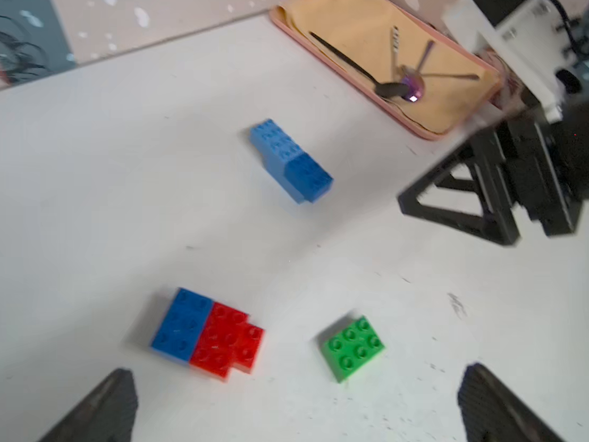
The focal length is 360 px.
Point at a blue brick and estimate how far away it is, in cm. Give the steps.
Position in the image: (180, 329)
Opposite edges: (164, 316), (201, 332)
Size in the image = √((201 - 164)² + (332 - 316)²) = 40 px
Physical size ≈ 3.2 cm
Depth = focal length × physical size / size in the image = 360 × 3.2 / 40 = 28.8 cm
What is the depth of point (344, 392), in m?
0.31
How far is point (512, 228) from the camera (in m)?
0.21
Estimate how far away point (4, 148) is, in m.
0.40
